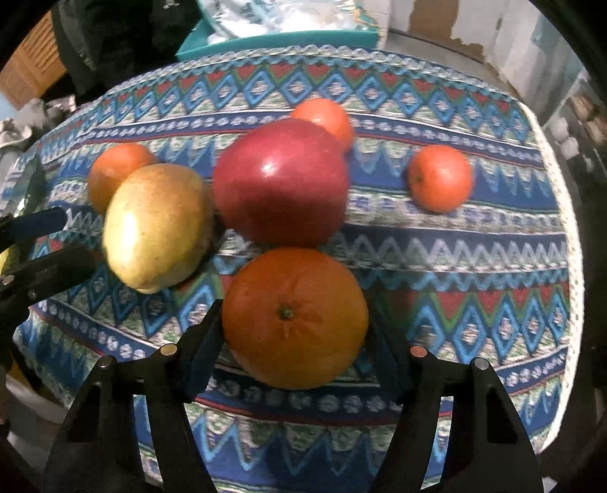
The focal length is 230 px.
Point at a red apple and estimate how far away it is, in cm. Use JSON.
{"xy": [281, 181], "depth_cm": 9.3}
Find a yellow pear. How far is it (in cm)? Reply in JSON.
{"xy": [158, 225], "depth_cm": 9.8}
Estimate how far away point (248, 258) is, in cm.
14.8
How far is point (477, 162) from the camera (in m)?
0.150
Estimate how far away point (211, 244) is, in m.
0.153
